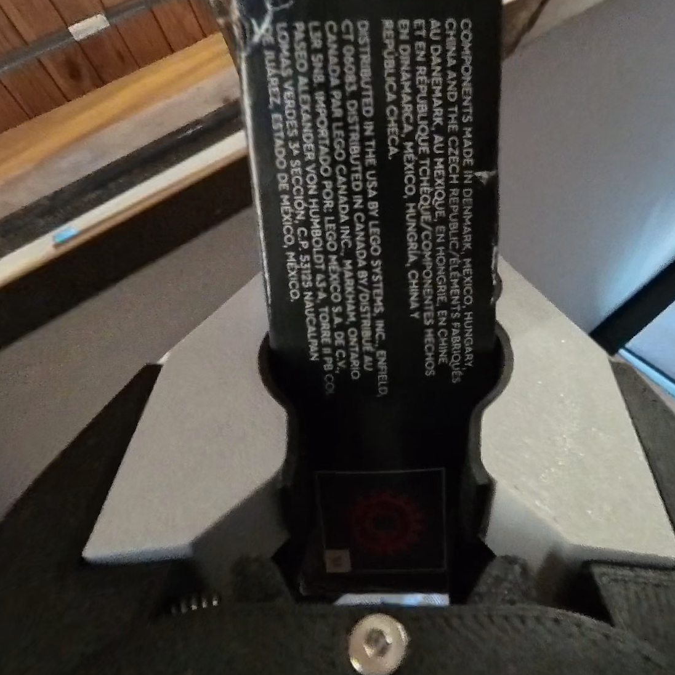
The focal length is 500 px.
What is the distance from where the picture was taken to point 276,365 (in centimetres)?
9.6

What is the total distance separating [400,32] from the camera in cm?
7.2

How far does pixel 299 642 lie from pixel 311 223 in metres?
0.059

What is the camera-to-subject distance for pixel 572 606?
0.213 ft

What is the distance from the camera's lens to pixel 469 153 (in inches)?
3.09

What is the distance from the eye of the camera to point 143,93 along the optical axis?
1621 mm

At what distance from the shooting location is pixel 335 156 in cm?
8.0

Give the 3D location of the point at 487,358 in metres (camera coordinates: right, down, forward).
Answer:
(0.030, 0.004, 0.092)

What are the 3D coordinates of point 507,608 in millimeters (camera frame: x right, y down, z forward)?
(19, 29, 54)

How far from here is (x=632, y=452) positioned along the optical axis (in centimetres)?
7.1

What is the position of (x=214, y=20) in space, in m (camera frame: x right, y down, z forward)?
(-0.424, -1.152, 1.760)

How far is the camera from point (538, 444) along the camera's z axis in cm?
7.4

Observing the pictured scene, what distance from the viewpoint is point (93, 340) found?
335 millimetres
